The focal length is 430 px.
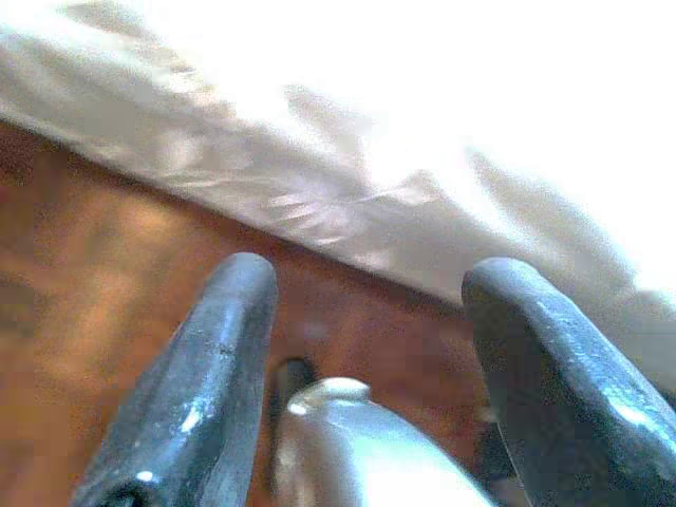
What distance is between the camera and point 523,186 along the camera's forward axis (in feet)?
0.849

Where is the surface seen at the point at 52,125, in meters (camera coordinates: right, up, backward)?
(-0.248, 0.114, -0.374)

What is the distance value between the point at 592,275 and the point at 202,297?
0.282m

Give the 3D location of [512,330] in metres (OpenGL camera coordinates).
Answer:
(0.033, -0.014, -0.079)

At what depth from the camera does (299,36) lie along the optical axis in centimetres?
24.8

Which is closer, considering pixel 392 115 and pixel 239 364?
pixel 239 364

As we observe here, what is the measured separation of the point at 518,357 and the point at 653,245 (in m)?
0.246

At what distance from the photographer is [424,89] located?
24.9cm

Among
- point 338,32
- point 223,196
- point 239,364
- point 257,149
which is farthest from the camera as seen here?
point 223,196

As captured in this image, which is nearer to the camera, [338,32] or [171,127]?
[338,32]

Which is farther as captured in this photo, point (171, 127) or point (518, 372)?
point (171, 127)

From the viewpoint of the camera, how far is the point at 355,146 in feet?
0.871

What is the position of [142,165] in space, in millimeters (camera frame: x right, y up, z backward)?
(-174, 80, -383)

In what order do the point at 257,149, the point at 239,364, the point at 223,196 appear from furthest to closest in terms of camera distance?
the point at 223,196, the point at 257,149, the point at 239,364

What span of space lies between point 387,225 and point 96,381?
51.2cm

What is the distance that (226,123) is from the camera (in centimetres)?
28.1

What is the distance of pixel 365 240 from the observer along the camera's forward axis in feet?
1.228

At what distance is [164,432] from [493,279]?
69mm

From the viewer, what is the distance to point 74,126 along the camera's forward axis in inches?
14.23

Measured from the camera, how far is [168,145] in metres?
0.335

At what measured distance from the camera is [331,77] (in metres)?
0.251

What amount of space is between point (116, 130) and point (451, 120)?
0.852 feet

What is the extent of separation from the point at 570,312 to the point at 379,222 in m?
0.262
